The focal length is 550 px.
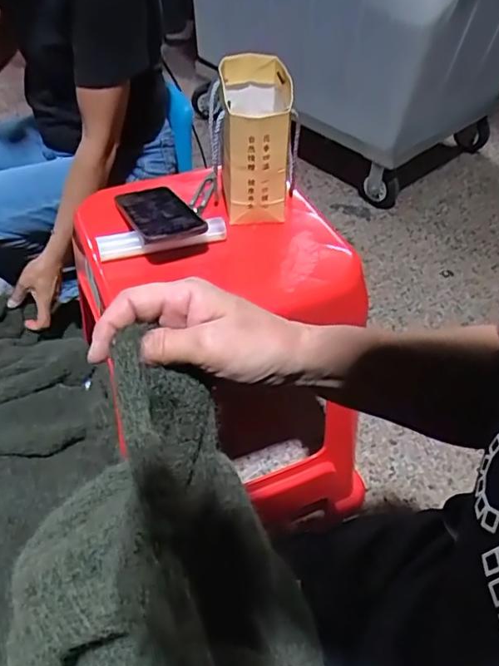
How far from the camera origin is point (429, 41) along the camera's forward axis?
122.5cm

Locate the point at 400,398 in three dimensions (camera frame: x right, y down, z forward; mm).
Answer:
(101, 44, 370)

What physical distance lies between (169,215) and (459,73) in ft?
3.737

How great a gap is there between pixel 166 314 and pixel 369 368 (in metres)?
0.134

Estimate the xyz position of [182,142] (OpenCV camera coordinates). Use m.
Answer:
(-0.145, -0.411, 1.181)

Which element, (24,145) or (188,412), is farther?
(24,145)

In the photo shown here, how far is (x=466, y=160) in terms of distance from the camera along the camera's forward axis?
183.6 centimetres

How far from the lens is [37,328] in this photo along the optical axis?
0.978m

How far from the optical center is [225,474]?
385 millimetres

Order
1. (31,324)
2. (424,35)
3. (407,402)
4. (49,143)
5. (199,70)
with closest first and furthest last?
(407,402) → (31,324) → (49,143) → (424,35) → (199,70)

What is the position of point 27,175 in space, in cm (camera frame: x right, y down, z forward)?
(-40.0, -28.4, 98.6)

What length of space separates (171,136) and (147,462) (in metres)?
0.983

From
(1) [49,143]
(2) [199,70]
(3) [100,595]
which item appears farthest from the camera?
(2) [199,70]

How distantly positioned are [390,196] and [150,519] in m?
1.486

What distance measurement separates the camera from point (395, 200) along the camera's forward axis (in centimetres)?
166.0

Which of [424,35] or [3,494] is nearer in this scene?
[3,494]

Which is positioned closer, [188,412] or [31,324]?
[188,412]

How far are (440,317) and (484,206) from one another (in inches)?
20.16

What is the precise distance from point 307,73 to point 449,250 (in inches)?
23.96

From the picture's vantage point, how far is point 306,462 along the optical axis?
0.830m

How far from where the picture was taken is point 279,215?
695 millimetres

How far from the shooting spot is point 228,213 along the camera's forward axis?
70.9cm

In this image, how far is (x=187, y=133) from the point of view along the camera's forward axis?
3.875 feet
